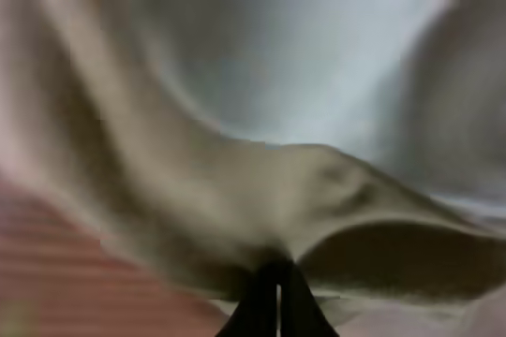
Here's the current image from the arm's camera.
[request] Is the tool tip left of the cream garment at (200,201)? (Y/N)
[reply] N
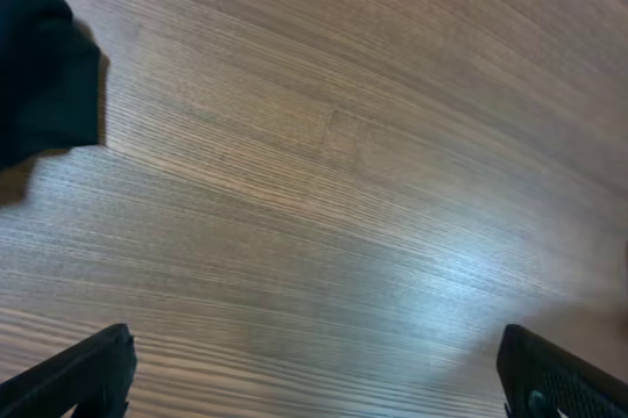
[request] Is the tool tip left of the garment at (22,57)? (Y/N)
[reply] N
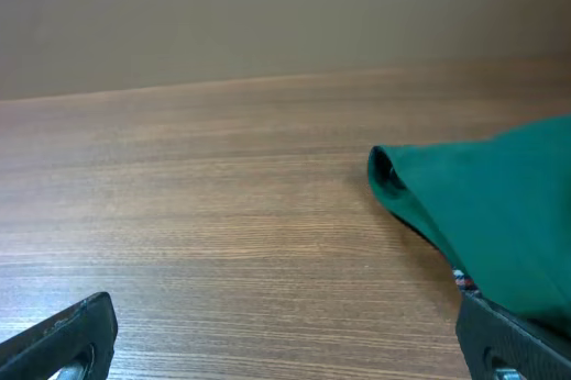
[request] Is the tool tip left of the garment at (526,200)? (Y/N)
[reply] Y
